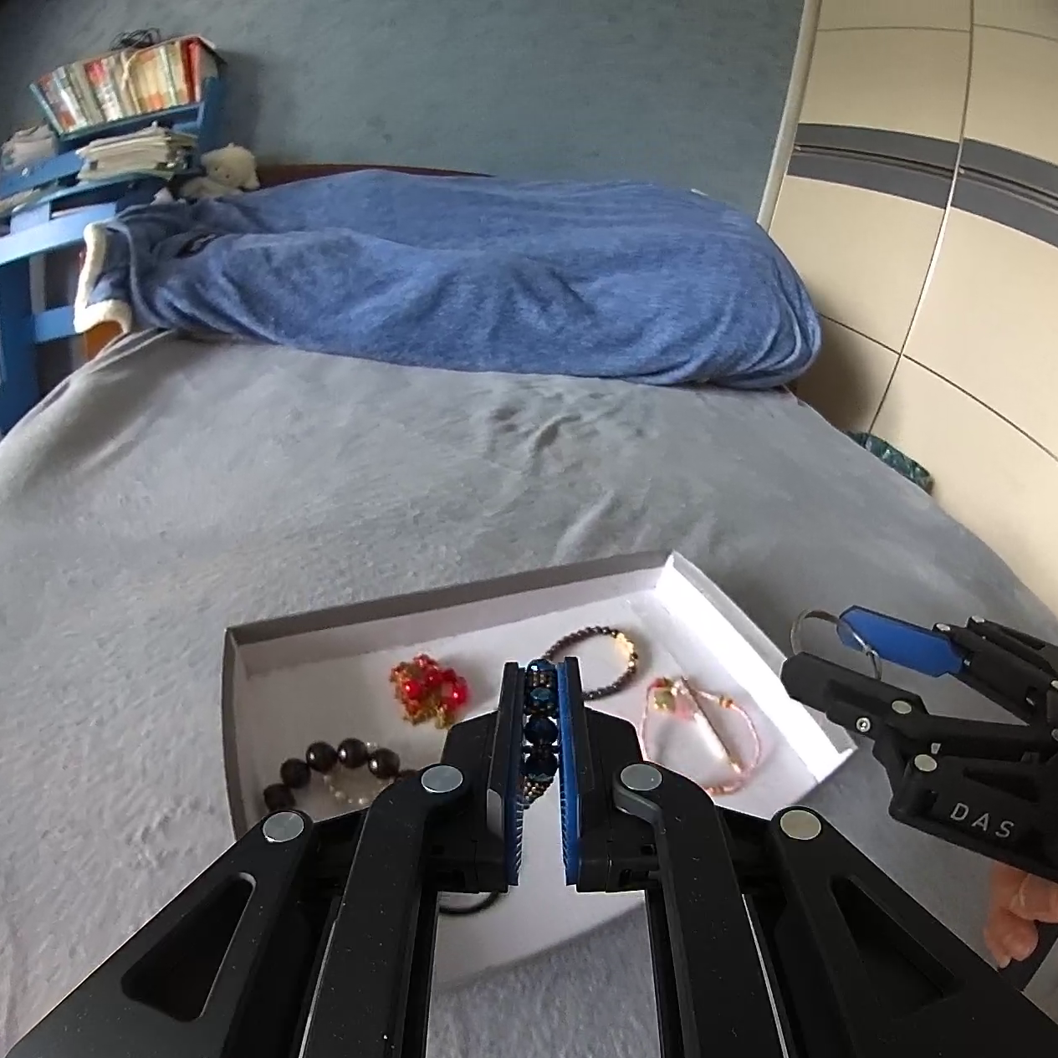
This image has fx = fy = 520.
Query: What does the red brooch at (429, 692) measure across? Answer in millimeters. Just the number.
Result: 41
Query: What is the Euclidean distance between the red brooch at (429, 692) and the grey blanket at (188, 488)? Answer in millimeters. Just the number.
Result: 299
